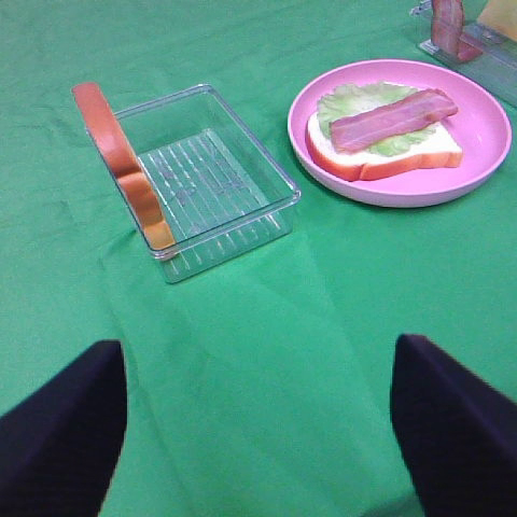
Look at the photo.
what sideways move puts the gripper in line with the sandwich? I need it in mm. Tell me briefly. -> It's 122 mm to the right.
